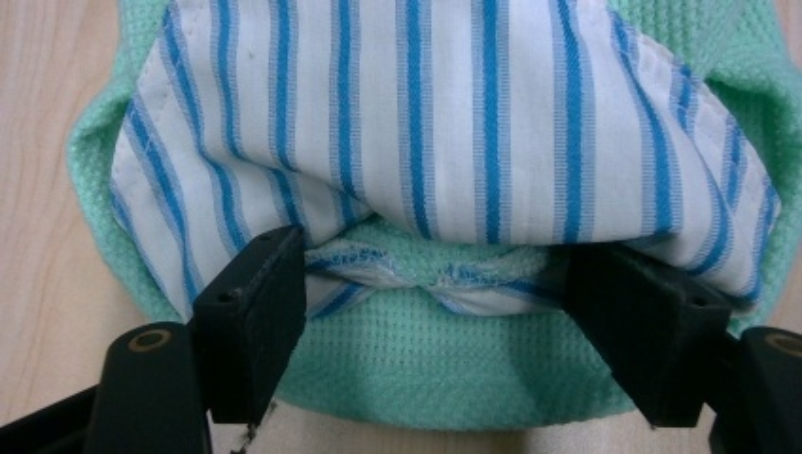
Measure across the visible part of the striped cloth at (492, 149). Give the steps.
True size ≈ 12.7 cm
Opposite edges: (113, 160), (748, 143)
Size in the image = √((748 − 113)² + (160 − 143)²) = 635 px
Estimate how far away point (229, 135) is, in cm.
8.0
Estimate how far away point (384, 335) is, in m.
0.094
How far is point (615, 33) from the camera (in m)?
0.072
